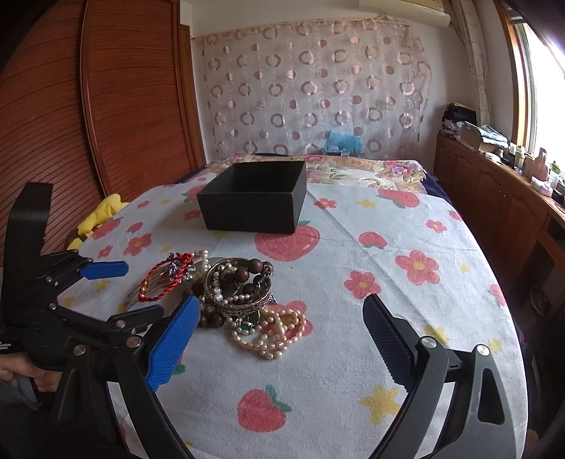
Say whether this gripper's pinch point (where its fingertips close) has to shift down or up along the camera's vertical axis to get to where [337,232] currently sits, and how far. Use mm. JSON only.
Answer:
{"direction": "up", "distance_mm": 44}

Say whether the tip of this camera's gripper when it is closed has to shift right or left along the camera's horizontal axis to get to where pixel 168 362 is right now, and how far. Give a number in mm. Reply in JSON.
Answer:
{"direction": "left", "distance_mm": 45}

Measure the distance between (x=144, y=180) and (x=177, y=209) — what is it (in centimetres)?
83.1

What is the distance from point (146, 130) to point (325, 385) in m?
1.26

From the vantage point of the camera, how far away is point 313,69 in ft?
5.04

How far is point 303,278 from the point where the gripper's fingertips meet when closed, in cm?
8.4

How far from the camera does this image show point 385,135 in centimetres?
171.8

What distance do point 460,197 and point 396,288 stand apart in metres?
1.74

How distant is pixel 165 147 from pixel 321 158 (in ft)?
3.23

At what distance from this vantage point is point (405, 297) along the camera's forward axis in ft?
0.57

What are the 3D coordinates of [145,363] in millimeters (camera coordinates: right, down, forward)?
(-50, 46, 59)

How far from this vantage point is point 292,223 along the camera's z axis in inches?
10.15

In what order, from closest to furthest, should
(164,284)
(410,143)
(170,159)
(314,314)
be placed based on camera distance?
(314,314)
(164,284)
(170,159)
(410,143)

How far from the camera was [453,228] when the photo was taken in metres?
0.25

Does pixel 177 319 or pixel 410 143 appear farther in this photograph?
pixel 410 143

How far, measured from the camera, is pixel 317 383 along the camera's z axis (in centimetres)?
12.6

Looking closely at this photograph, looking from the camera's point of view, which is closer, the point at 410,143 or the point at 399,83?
the point at 399,83

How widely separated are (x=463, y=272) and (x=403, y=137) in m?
2.01

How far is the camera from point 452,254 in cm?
20.8

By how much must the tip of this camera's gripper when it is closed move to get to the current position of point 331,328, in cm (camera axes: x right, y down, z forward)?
(3.9, 3.6, 3.3)

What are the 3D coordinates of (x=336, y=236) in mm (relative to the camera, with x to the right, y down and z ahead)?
(67, -2, 260)

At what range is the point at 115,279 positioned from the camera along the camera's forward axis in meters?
0.22

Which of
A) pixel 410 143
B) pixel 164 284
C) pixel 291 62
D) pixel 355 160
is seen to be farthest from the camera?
pixel 410 143

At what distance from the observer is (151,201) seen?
41.4 centimetres

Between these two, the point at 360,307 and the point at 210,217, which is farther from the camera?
the point at 210,217

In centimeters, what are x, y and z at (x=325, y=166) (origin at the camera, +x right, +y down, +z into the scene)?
(26.7, -43.2, 126.0)

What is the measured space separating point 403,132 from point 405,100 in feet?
1.08
